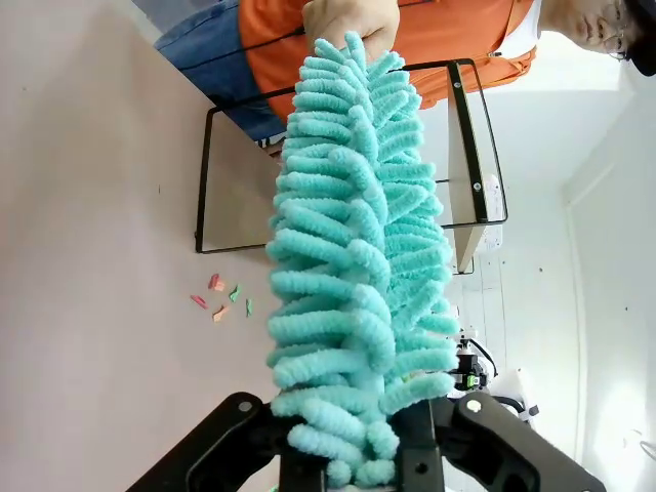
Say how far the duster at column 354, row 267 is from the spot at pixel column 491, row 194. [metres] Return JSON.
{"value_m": 0.332}
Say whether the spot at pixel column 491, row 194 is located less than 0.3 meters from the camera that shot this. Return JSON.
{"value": false}
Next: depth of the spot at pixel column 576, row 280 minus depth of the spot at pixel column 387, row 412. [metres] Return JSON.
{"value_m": 3.333}
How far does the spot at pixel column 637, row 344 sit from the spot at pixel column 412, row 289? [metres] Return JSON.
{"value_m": 3.504}
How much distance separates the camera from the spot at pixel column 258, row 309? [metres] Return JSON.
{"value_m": 0.636}
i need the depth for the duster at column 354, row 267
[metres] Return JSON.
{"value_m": 0.102}
